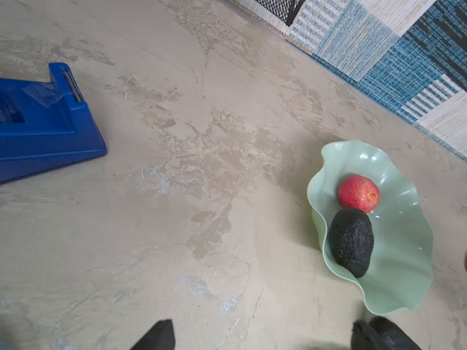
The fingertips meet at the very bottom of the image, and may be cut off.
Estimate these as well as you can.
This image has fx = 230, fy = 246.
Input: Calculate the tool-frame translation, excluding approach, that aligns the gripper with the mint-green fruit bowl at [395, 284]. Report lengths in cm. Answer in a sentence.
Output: To center the mint-green fruit bowl at [395, 284] on the tool axis, the gripper moves 19.2 cm to the right and 15.7 cm down.
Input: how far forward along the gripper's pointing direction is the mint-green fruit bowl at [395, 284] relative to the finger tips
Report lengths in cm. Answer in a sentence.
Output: Measured along the approach axis, the fingertips are short of the mint-green fruit bowl by 18.1 cm.
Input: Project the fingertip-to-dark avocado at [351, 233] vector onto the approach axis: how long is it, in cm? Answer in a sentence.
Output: To be level with the dark avocado at [351, 233], the gripper must still advance 18.6 cm.
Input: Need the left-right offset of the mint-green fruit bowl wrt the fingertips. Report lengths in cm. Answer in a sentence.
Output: The TCP must translate sideways to align with the mint-green fruit bowl, by 19.2 cm to the right.
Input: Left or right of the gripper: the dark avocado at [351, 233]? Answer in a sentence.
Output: To center on the dark avocado at [351, 233], the arm must translate right.
